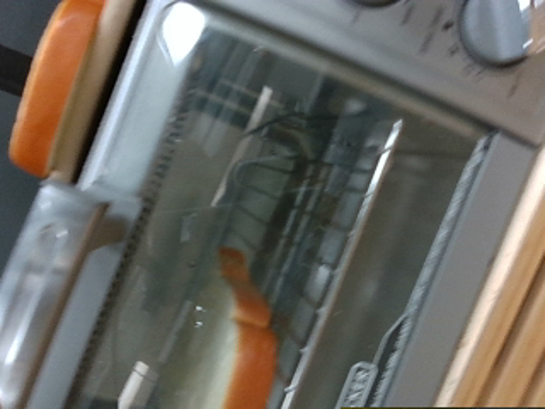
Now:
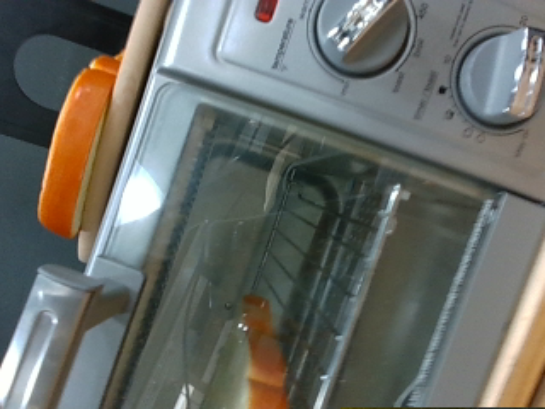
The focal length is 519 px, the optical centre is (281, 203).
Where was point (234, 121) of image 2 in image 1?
[238, 48]
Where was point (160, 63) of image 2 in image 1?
out of view
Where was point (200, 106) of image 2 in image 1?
[205, 31]
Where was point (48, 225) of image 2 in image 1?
[22, 160]
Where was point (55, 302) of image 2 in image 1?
[62, 215]
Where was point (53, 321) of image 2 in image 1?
[59, 234]
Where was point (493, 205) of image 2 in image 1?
[484, 145]
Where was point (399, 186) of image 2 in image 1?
[401, 121]
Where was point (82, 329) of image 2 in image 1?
[90, 245]
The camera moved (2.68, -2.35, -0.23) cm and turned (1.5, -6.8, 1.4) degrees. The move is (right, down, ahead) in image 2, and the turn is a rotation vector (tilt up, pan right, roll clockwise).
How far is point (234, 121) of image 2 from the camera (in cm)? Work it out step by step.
Match in image 1: (238, 48)
Lens distortion: small
Corrected for the turn = (238, 48) rotated by (-1.5, 6.8, -1.4) degrees = (296, 63)
Shift in x = 296 - 234 = 62 px
Pixels from centre = 296 - 281 = 15 px
Depth = (focal length * move right - pixels from centre * move ahead) / shift = (519 * 2.68 - 15 * (-0.23)) / 62 = (1390.92 - (-3.45)) / 62 = 1394.37 / 62 = 22.5 cm
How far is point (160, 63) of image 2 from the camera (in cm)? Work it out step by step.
Match in image 1: out of view, so can't triangulate
Estimated depth ≈ 21.8 cm
